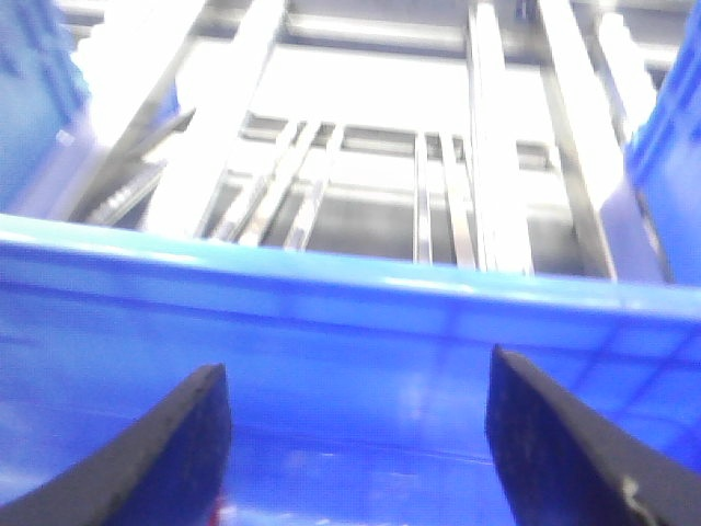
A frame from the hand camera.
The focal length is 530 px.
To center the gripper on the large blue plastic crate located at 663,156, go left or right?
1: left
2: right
2
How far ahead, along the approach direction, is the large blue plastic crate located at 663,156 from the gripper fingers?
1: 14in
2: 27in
1
